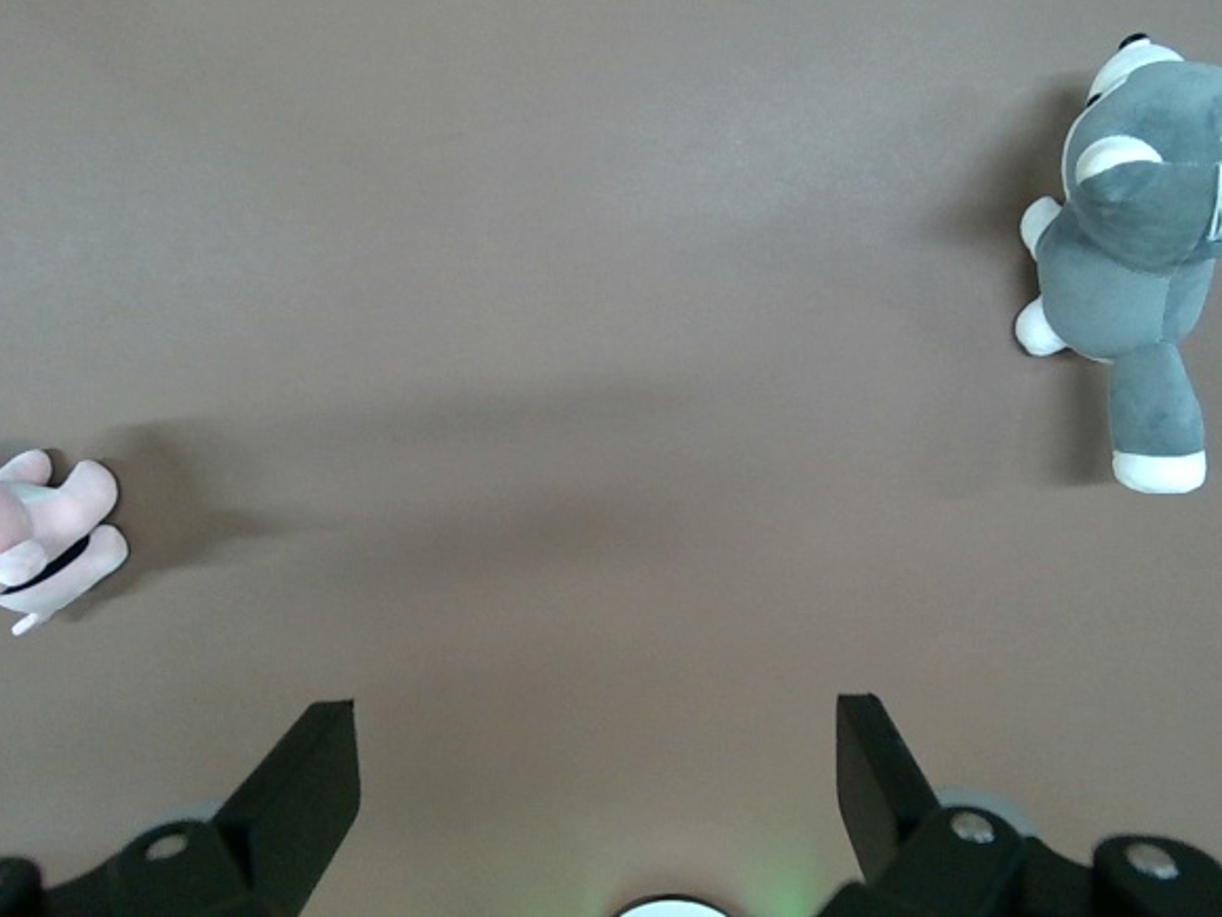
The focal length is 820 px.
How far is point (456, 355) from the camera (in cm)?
61.7
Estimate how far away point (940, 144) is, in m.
0.575
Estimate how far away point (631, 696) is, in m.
0.664
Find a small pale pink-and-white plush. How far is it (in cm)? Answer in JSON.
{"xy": [36, 540], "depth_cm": 56.5}
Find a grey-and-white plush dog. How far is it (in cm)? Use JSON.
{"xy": [1153, 245], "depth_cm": 46.8}
